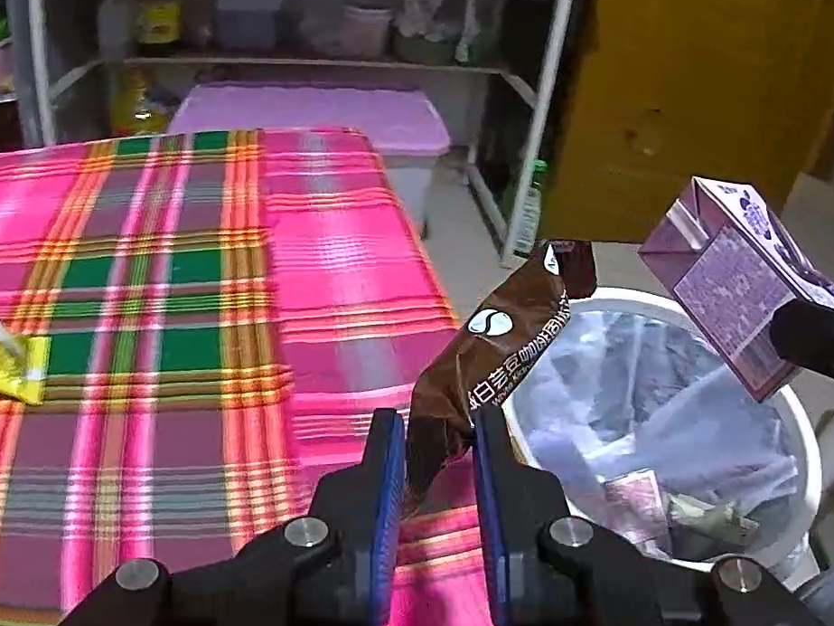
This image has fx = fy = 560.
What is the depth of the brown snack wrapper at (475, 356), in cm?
13.8
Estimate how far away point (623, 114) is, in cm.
122.1
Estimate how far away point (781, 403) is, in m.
0.354
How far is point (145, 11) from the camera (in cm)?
101.8
